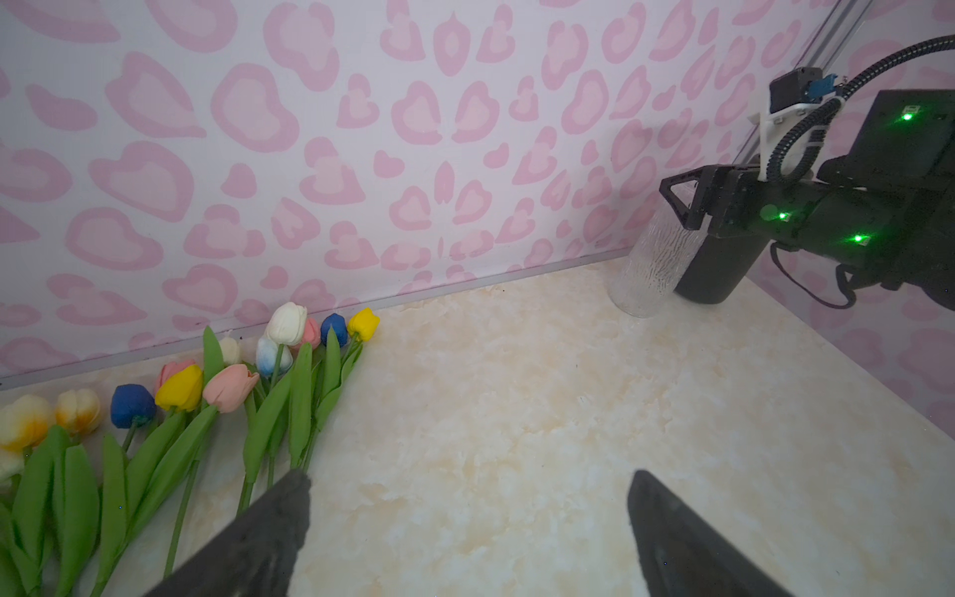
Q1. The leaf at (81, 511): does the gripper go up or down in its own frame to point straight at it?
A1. down

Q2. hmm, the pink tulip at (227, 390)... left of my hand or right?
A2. left

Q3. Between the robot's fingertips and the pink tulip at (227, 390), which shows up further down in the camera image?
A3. the robot's fingertips

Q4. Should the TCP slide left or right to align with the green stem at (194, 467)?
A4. left

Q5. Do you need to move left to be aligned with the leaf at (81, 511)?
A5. yes

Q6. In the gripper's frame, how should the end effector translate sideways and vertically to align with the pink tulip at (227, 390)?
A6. left 0.226 m, then down 0.131 m

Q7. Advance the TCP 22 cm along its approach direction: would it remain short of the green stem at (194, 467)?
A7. no

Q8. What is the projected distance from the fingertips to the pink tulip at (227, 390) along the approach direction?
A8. about 0.192 m

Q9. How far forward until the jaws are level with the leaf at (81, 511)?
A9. about 0.114 m

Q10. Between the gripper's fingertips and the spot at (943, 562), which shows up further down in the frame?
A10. the spot at (943, 562)

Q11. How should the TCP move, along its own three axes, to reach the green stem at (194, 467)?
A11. left 0.246 m, then down 0.180 m, then forward 0.151 m

